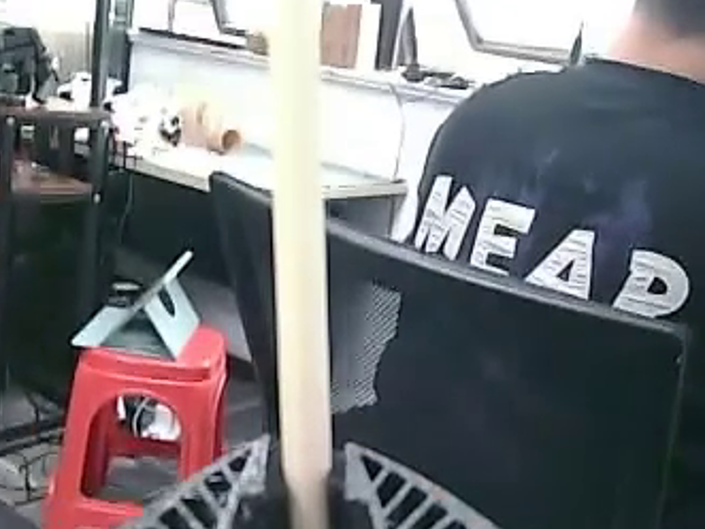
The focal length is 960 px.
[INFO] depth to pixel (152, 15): 3.25 meters
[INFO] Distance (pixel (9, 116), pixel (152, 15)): 1.30 meters
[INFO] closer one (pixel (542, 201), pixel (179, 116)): Pixel (542, 201)
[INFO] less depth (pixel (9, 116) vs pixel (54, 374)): Pixel (9, 116)
